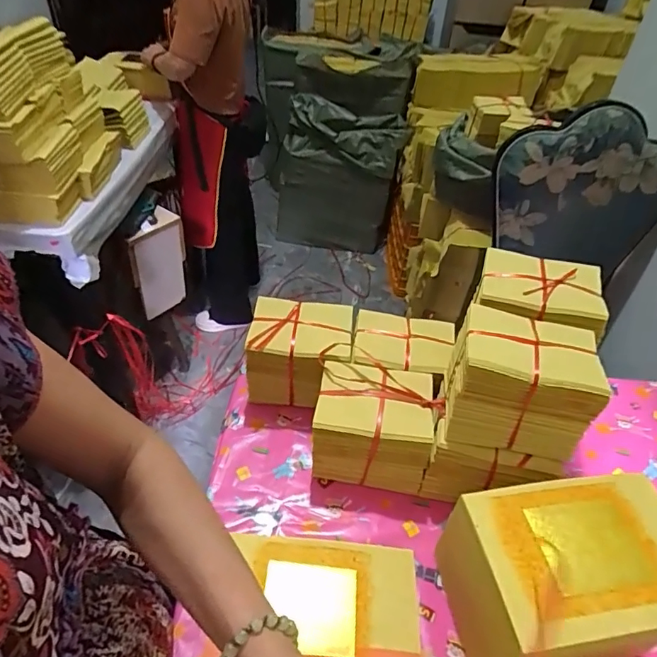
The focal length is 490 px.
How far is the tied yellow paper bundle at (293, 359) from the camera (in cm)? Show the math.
Endpoints: (297, 301), (297, 407)
Actual size: about 17.8 cm
Size in the image = 407 - 301 = 106 px
Depth = focal length * actual size / size in the image = 490 * 17.8 / 106 = 82.3 cm
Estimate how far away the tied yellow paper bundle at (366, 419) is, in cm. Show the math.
Endpoints: (373, 366), (373, 488)
Actual size: about 18.4 cm
Size in the image = 488 - 366 = 122 px
Depth = focal length * actual size / size in the image = 490 * 18.4 / 122 = 73.9 cm
